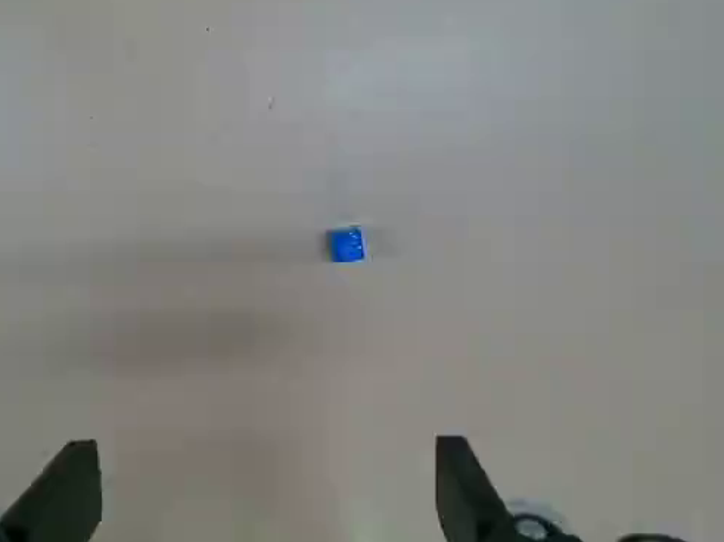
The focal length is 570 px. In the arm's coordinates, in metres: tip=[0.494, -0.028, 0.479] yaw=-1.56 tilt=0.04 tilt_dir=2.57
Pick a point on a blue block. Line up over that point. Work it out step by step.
Blue block: pixel (347, 242)
Going straight down, the gripper lands at: (307, 225)
Gap right in the picture ≈ 0.041 m
Gap up in the picture ≈ -0.013 m
Picture right, in the arm's axes = (cos(yaw), sin(yaw)) = (cos(-1.56), sin(-1.56)) = (0.011, -1.000)
Picture up, in the arm's axes = (-sin(yaw), cos(yaw)) = (1.000, 0.011)
Move = gap right * picture right + gap up * picture up = 0.041 * (0.011, -1.000) + (-0.013) * (1.000, 0.011) = (-0.013, -0.041) m
New position = tip + move = (0.494, -0.028) + (-0.013, -0.041) = (0.481, -0.069) m
Length of the move = sqrt((-0.013)^2 + (-0.041)^2) = 0.043 m
Lined up before the move (within 0.02 m)? 0.043 >= 0.02, so no
